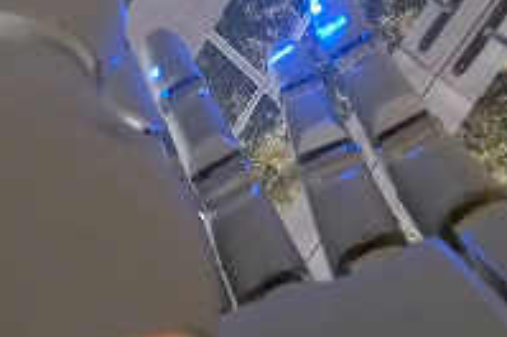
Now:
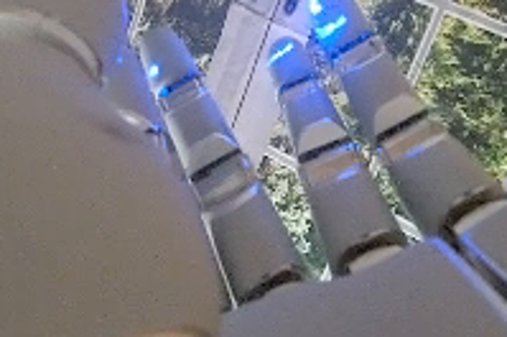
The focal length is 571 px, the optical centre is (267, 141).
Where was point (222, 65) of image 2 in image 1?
hidden
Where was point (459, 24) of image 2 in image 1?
out of view
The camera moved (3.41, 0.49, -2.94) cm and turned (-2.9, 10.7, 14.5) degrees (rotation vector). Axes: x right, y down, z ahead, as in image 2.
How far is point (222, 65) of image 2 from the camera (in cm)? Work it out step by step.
Same point in image 1: hidden, so can't triangulate
Depth: about 64.3 cm
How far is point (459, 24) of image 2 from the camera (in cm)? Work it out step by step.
Same point in image 1: out of view, so can't triangulate
Depth: about 55.1 cm
